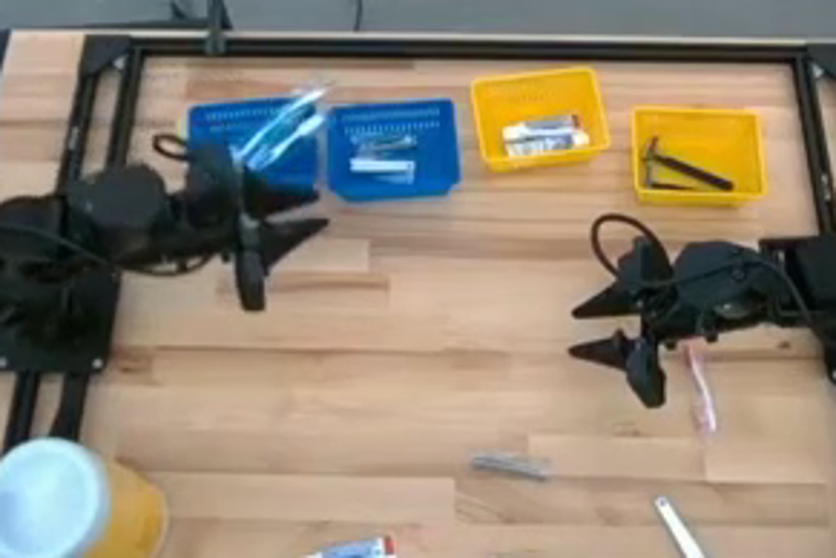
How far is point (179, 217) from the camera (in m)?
0.83
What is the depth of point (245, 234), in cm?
83.7
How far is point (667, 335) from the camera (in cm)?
89.5
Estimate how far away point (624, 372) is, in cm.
85.4
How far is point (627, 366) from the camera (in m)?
0.86
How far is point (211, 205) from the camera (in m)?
0.81
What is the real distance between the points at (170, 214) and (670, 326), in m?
0.48
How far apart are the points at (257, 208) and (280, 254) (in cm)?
6.2
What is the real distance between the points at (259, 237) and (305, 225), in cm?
4.9
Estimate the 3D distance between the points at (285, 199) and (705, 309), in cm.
41.9
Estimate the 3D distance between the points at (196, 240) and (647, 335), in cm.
44.2
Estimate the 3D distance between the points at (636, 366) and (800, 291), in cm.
16.2
